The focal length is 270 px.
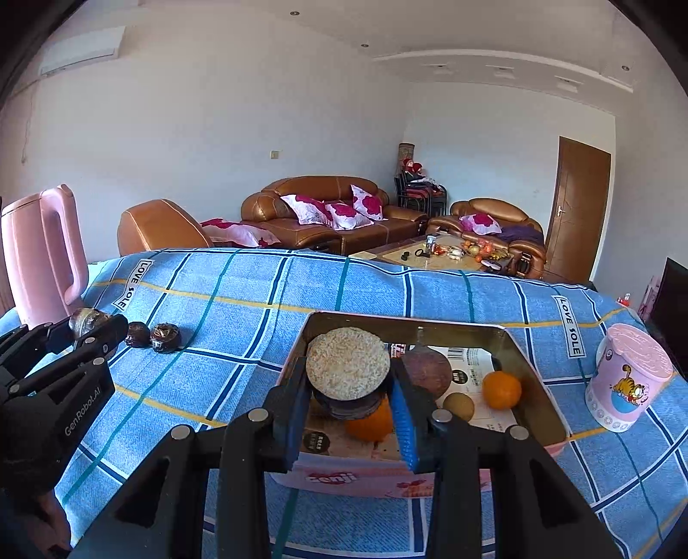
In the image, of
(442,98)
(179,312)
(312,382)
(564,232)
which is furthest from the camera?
(442,98)

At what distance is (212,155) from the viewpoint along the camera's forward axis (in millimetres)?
1895

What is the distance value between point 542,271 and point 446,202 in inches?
74.99

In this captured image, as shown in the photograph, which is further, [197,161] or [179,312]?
[197,161]

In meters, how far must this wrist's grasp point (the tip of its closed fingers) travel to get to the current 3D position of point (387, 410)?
0.06

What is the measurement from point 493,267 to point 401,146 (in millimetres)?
3309

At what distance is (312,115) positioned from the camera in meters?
2.50

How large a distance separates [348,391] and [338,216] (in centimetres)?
240.4

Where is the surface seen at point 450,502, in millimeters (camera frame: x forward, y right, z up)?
(41, 23, -45)

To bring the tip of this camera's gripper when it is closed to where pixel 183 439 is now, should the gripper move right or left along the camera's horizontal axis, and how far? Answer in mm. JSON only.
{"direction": "left", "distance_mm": 48}

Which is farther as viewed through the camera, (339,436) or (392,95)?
(392,95)

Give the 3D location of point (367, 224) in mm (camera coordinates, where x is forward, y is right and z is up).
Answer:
(2603, 202, 724)

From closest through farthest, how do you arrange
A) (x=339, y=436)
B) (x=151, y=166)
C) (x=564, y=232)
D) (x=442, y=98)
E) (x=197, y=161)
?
(x=339, y=436) < (x=151, y=166) < (x=197, y=161) < (x=564, y=232) < (x=442, y=98)

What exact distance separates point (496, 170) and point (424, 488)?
427.4 cm

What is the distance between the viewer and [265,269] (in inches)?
12.69

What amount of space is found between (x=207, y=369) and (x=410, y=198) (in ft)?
12.61

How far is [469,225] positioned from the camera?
9.662 ft

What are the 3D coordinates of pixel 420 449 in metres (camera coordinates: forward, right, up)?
(0.063, 0.021, -0.043)

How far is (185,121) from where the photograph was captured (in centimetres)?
155.6

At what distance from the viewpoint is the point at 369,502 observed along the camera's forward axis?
12.9 centimetres

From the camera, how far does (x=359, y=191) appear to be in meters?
2.95

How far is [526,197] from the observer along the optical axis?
9.976 ft

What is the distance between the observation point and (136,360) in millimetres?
214

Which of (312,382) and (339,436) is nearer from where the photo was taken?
(312,382)

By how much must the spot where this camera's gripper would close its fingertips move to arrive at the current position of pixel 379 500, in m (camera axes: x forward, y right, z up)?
(0.001, 0.020, -0.093)

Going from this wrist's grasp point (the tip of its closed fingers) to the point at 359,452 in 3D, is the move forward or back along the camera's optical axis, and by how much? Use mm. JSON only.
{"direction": "forward", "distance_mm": 34}

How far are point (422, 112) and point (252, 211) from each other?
340.5cm
